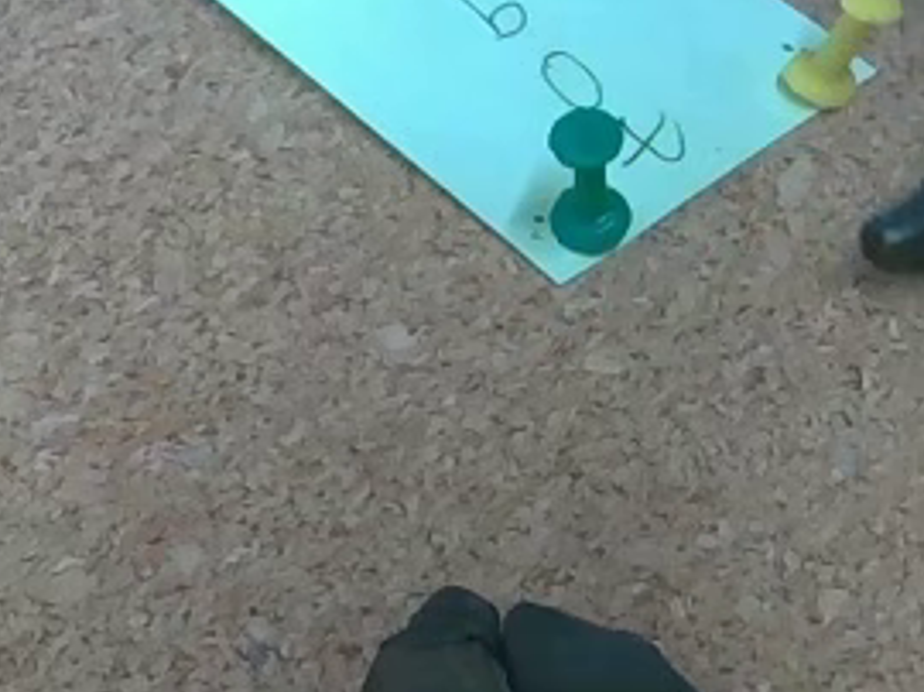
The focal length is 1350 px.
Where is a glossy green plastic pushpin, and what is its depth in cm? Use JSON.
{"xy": [593, 214], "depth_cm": 12.9}
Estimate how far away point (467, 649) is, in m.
0.092
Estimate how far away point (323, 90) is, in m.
0.142
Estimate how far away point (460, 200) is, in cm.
13.4
